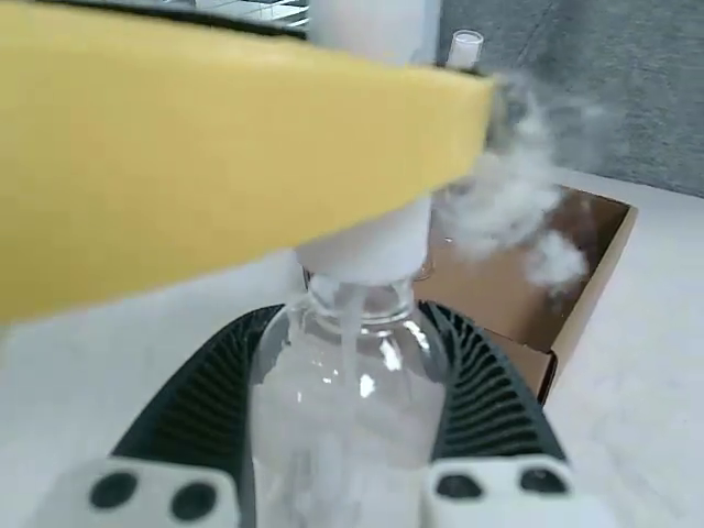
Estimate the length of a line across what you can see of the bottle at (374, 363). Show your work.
True size ≈ 4.3 cm
Edges: (253, 363), (447, 363)
Apparent size = 447 - 253 = 194 px
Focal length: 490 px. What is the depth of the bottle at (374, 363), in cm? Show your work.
Distance from the camera = focal length · true size / apparent size = 490 · 4.3 / 194 = 10.9 cm
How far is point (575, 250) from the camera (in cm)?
35.6
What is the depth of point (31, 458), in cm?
25.4
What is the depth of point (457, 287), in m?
0.342
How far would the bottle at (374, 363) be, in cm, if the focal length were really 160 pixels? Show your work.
Distance from the camera = focal length · true size / apparent size = 160 · 4.3 / 194 = 3.5 cm
